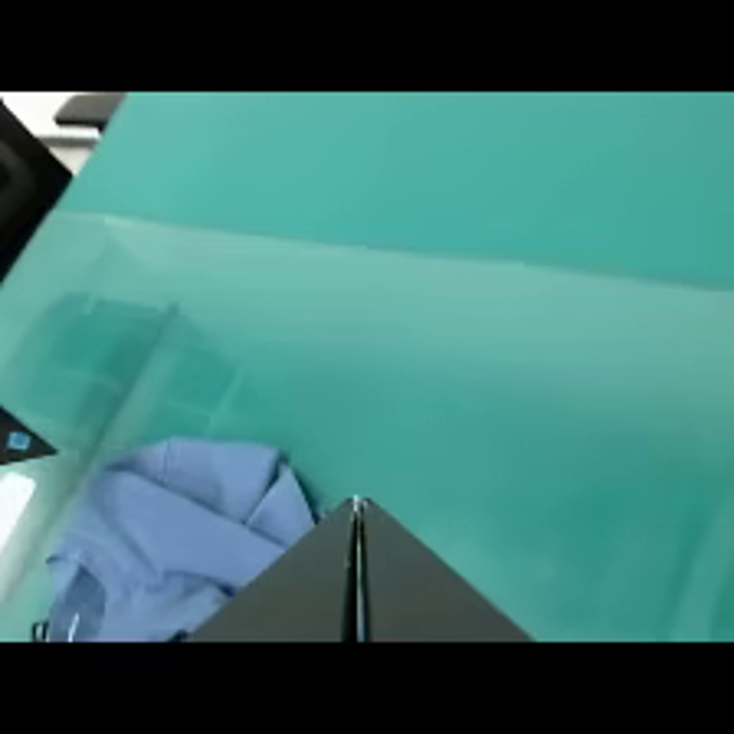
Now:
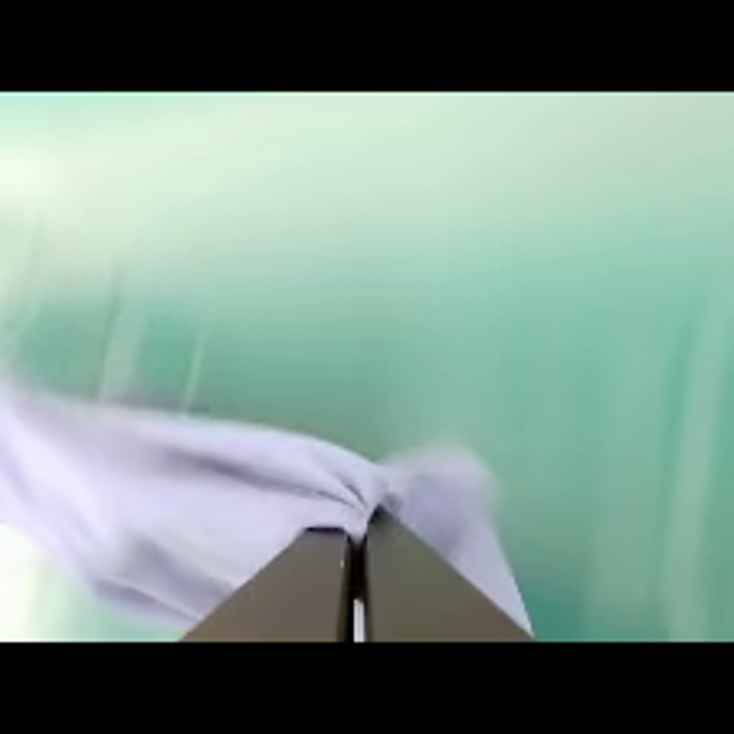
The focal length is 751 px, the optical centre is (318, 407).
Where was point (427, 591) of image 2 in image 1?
on the gripper
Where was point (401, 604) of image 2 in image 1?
on the gripper
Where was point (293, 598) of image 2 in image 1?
on the gripper
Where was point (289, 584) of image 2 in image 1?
on the gripper
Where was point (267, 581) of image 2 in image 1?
on the gripper
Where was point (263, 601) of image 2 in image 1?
on the gripper
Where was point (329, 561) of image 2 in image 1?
on the gripper
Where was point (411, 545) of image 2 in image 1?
on the gripper
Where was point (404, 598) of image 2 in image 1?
on the gripper
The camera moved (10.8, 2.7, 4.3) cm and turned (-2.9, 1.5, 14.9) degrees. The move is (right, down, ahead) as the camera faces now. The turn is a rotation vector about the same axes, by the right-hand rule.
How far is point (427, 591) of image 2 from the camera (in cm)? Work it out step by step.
Same point in image 1: it moves with the camera, so can't triangulate
Depth by eye ≈ 11.8 cm
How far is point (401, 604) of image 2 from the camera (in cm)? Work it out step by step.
Same point in image 1: it moves with the camera, so can't triangulate
Depth by eye ≈ 11.4 cm
